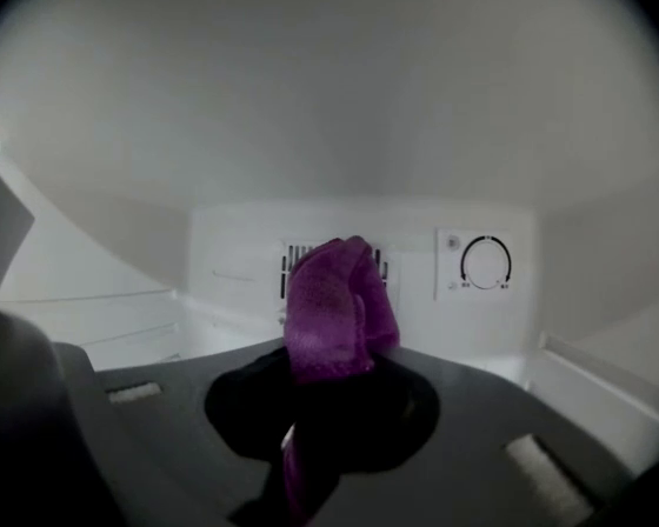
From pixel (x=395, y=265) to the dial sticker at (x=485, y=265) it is 6.5 centimetres.
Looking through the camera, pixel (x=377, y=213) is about 11.7 centimetres away.
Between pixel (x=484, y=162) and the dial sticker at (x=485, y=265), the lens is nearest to pixel (x=484, y=162).
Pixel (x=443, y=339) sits 11.2 centimetres from the camera.
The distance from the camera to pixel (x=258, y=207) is 13.6 centimetres.
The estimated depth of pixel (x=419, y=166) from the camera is 7.7 centimetres.
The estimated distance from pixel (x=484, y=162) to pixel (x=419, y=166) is 3.3 centimetres.
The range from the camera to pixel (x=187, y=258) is 16.2 centimetres.
